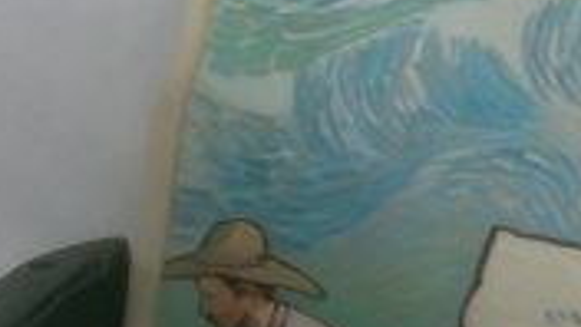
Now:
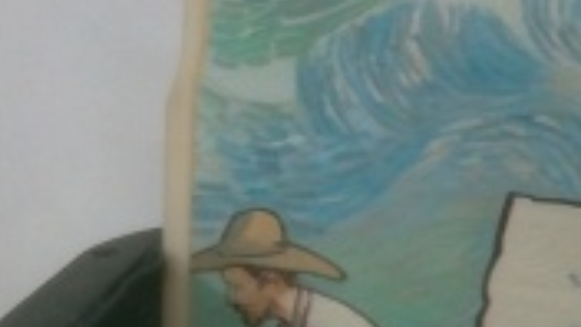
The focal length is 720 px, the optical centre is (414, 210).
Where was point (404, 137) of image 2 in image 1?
moved
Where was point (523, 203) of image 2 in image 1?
moved
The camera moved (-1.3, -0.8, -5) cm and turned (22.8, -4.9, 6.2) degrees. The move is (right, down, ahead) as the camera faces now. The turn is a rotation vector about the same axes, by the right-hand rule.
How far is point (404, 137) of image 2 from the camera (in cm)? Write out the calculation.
In image 1: it moved, so can't triangulate
Depth by eye: about 7.8 cm
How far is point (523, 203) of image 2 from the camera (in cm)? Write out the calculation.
In image 1: it moved, so can't triangulate
Depth by eye: about 7.8 cm
